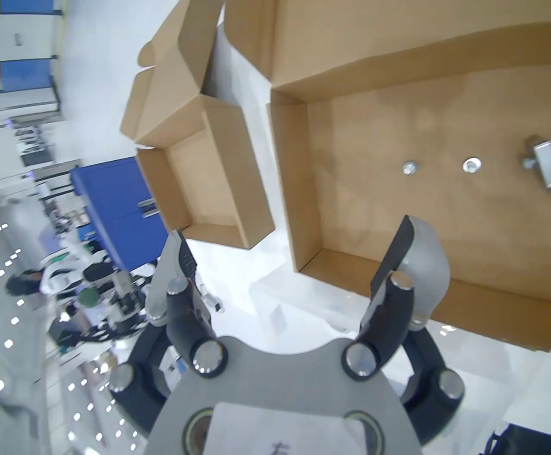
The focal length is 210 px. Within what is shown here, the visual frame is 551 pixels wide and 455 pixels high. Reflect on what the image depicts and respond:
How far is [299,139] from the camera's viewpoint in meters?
0.242

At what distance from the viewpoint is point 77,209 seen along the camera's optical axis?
1063 mm

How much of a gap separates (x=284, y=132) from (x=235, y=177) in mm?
114

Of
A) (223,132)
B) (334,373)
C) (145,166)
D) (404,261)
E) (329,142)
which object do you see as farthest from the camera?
(145,166)

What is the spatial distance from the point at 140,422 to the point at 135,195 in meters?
1.310

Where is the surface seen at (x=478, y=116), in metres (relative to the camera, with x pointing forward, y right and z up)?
(0.165, 0.164, 0.083)

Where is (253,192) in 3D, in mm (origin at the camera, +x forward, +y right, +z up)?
(334, -43, 39)

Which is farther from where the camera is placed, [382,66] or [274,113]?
[274,113]

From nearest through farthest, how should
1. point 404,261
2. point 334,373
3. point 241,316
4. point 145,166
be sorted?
point 334,373
point 404,261
point 145,166
point 241,316

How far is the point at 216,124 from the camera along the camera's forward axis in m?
0.279

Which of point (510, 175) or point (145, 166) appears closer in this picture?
point (510, 175)

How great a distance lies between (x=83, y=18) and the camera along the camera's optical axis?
218.6cm

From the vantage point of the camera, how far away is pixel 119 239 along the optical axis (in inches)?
40.24

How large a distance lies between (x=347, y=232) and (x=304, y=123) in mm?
149

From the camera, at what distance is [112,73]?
7.196 feet

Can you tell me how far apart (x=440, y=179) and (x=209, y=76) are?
0.358m

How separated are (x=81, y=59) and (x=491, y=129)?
4506 mm

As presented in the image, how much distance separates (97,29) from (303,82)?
11.283 feet

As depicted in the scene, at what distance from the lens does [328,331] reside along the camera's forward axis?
1.311ft

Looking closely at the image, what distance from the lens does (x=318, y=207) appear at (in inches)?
11.43

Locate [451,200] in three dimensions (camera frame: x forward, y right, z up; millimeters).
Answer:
(198, 165, 15)

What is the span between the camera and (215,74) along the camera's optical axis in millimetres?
320
